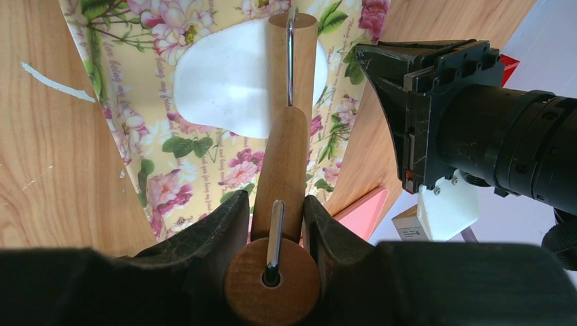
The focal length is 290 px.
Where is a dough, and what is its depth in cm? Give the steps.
Pixel: (221, 75)
Endpoints: (219, 31), (223, 128)
Span in pixels = sqrt((223 - 219)^2 + (128 - 31)^2) = 97 px
Actual span: about 6.9 cm
Distance = focal length * actual span / span in pixels = 290 * 6.9 / 97 = 20.6 cm
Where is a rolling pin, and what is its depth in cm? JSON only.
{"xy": [271, 276], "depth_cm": 8.7}
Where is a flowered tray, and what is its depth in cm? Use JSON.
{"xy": [191, 162], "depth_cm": 22.7}
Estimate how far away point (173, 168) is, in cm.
22.0
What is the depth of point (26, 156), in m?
0.16
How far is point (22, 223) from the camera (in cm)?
17.9
